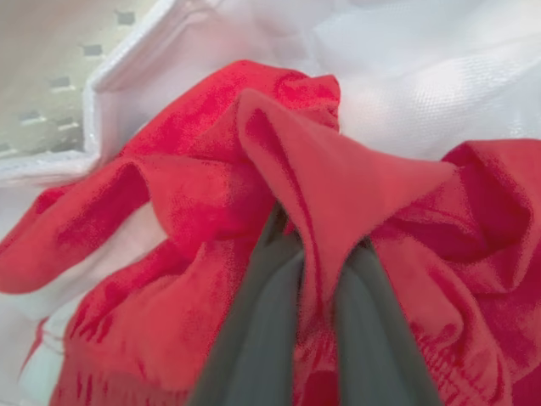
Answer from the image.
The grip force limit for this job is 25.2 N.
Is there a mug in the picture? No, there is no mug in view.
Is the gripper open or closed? Closed on the fabric
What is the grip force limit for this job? 25.2 N
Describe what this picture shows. Dark gripper fingers pinch a fold of crumpled red fabric lying on a shiny white liner, with a beige surface with small holes at the top left.
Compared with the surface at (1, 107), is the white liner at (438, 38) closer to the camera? No.
